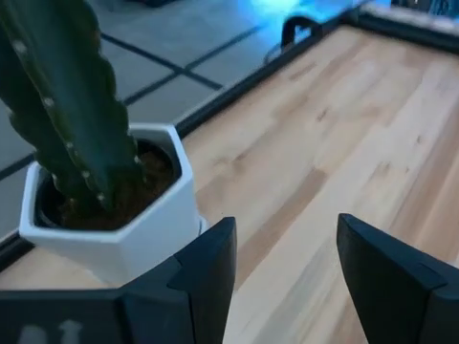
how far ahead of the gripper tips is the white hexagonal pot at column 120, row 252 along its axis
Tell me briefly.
Estimated 9.6cm.

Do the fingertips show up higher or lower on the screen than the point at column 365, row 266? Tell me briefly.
The fingertips are higher in the picture.

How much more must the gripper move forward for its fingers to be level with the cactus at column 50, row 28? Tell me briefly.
About 7.7cm, forward only.

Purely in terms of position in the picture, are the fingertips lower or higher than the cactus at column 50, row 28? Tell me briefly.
In the picture, the fingertips appear lower than the cactus at column 50, row 28.

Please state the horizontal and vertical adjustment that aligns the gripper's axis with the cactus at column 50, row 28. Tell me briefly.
11.7cm left and 7.3cm up in the end effector's frame.

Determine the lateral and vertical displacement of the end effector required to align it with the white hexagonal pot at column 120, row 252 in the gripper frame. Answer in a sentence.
Shift it 11.0cm left and 7.5cm down.

